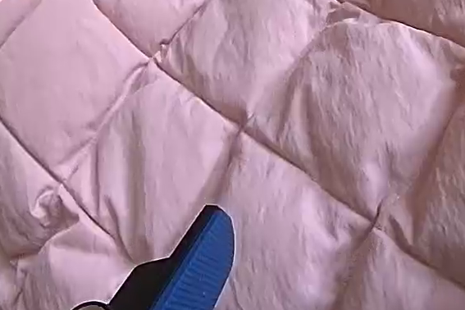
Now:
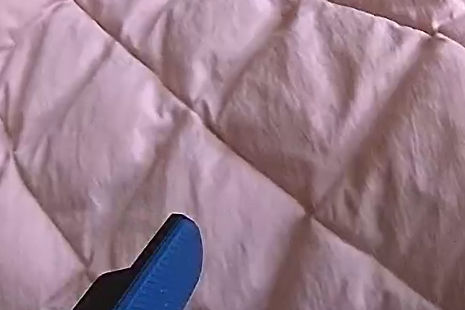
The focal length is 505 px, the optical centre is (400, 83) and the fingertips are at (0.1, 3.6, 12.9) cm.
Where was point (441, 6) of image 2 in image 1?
out of view
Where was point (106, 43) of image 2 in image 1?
[228, 135]
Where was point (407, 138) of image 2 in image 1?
out of view
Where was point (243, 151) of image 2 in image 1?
[459, 279]
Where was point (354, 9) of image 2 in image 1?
out of view
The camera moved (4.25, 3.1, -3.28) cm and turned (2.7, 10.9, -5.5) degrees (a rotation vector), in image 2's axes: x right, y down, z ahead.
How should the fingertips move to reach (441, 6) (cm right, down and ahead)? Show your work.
Same point in image 1: out of view, so can't triangulate
Depth by eye ≈ 19.7 cm
Right of the camera = (x - centre x) * depth / focal length = (441 - 400) * 19.7 / 505 = 1.6 cm
Down from the camera = (y - centre y) * depth / focal length = (6 - 83) * 19.7 / 505 = -3.0 cm
From the fingertips = (right, down, depth) - fingertips = (1.6, -3.0, 19.7) - (0.1, 3.6, 12.9) = (1.5, -6.6, 6.8) cm
Between the fingers? no
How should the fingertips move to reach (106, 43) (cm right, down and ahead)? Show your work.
Same point in image 1: (228, 135)
Lens distortion: too large to triangulate
Depth by eye ≈ 21.4 cm
Right of the camera ≈ -14.2 cm
Down from the camera ≈ -1.9 cm
From the fingertips = (right, down, depth) - fingertips = (-14.2, -1.9, 21.4) - (0.1, 3.6, 12.9) = (-14.3, -5.5, 8.5) cm
Between the fingers? no
